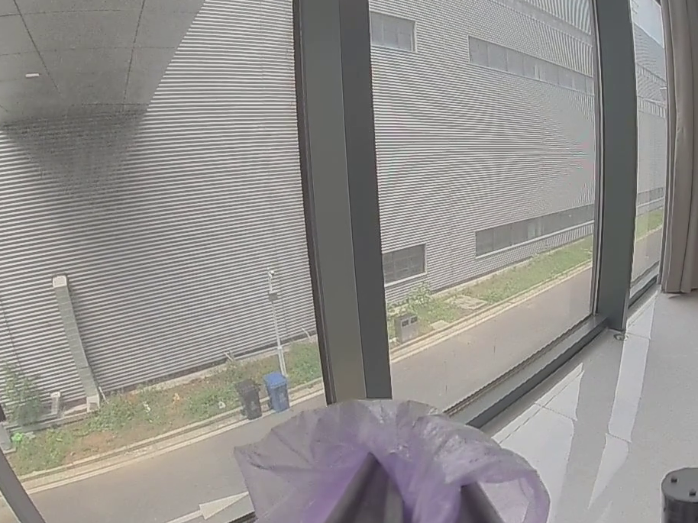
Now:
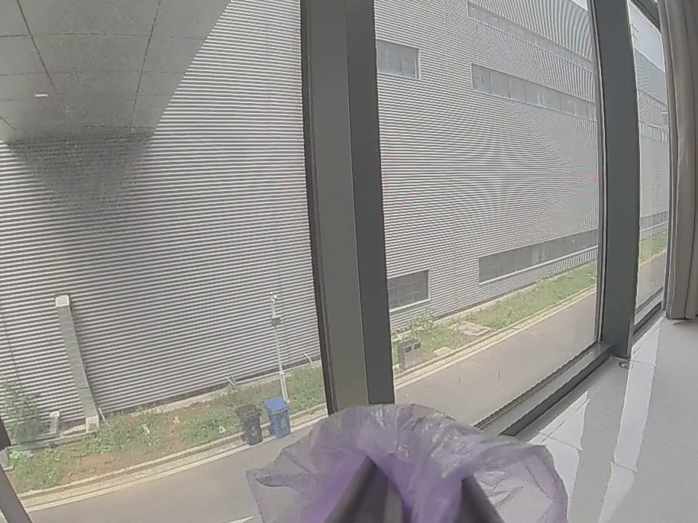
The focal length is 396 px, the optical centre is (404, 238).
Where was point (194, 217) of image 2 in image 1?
[189, 194]
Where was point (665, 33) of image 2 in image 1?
[665, 6]
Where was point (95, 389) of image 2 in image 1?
[95, 368]
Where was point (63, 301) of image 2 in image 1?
[60, 282]
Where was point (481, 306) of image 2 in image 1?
[477, 280]
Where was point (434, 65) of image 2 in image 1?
[431, 38]
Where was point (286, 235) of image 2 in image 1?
[282, 210]
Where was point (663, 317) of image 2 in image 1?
[658, 291]
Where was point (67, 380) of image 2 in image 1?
[65, 360]
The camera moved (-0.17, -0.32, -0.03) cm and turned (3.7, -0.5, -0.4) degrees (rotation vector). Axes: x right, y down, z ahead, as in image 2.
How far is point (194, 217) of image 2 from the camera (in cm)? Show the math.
Same point in image 1: (189, 194)
Lens distortion: too large to triangulate
Depth ~ 68.2 cm
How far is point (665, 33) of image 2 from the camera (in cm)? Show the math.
Same point in image 1: (665, 6)
Lens distortion: too large to triangulate
Depth ~ 207.0 cm
